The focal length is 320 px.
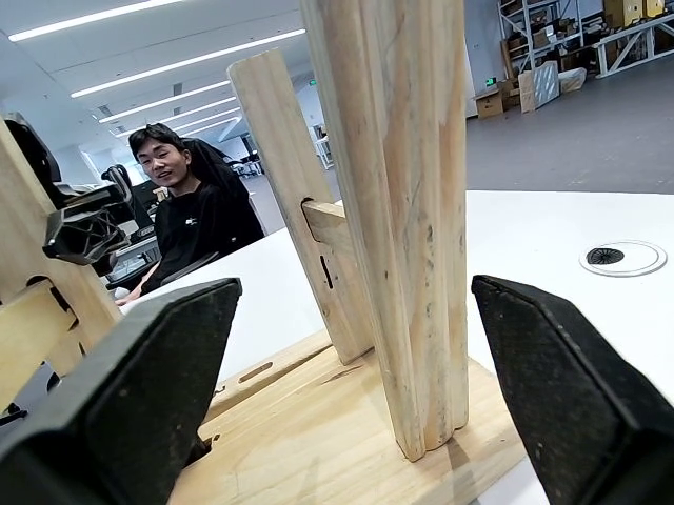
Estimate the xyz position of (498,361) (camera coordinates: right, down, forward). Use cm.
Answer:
(4.0, 2.5, 8.6)

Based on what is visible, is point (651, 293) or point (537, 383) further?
point (651, 293)

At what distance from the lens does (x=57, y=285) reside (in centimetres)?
18.0

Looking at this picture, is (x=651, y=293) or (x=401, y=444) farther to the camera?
(x=651, y=293)

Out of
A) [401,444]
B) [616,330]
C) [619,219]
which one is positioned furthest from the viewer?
[619,219]

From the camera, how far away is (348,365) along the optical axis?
9.55 inches

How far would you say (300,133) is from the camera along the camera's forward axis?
18.5 centimetres

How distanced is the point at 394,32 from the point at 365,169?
32mm

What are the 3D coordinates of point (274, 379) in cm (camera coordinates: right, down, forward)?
(-6.1, 9.2, 26.2)

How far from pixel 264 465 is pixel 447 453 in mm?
104

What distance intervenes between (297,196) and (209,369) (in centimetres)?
13.4

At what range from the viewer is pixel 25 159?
0.548 feet

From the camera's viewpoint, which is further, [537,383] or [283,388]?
[283,388]

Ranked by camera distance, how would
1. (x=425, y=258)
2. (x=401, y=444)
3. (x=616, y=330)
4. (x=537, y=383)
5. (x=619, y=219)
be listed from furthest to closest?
(x=619, y=219), (x=616, y=330), (x=401, y=444), (x=425, y=258), (x=537, y=383)

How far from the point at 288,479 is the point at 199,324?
0.14m

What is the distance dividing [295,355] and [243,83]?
20.5cm

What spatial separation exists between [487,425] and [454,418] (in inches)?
0.79

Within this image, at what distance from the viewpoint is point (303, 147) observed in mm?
188

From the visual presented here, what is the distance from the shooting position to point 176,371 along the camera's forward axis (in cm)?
6.6

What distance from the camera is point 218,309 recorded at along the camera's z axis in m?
0.09

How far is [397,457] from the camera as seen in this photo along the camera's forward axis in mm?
156

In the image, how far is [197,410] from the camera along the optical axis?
73 mm

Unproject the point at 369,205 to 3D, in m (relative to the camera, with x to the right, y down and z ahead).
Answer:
(0.006, -0.018, 0.091)
